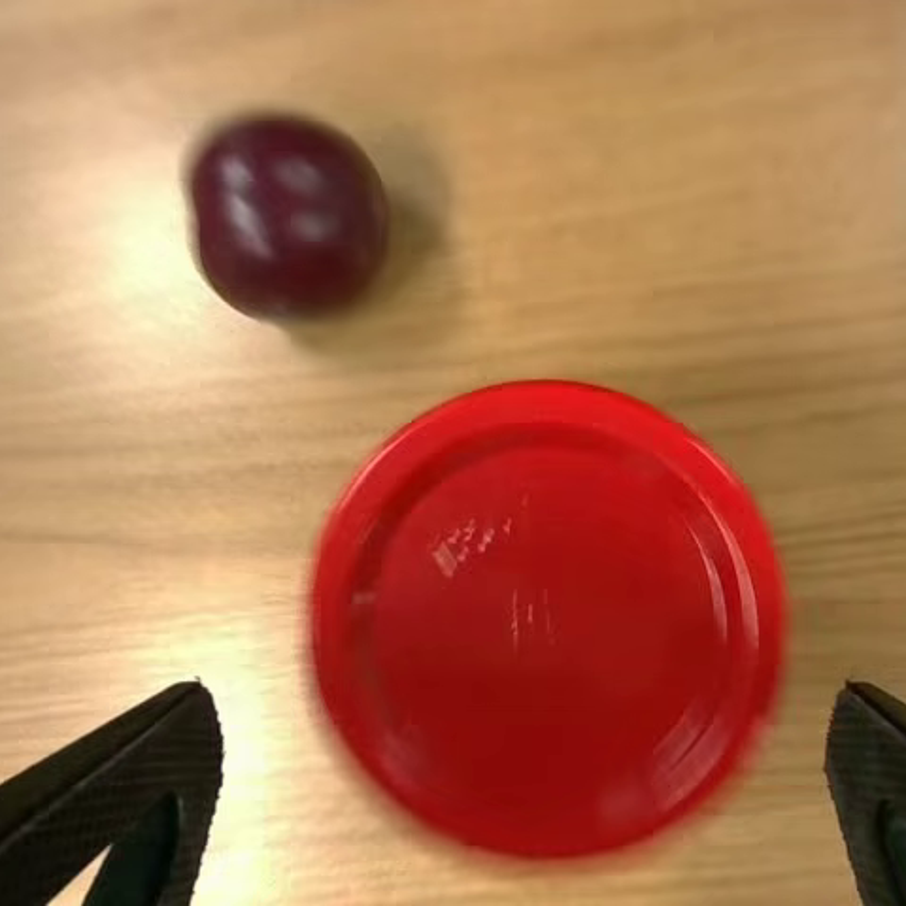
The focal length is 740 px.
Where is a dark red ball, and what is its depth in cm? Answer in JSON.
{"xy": [291, 212], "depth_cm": 17.5}
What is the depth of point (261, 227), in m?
0.17
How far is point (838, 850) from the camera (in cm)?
19.2
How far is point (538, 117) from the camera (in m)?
0.21
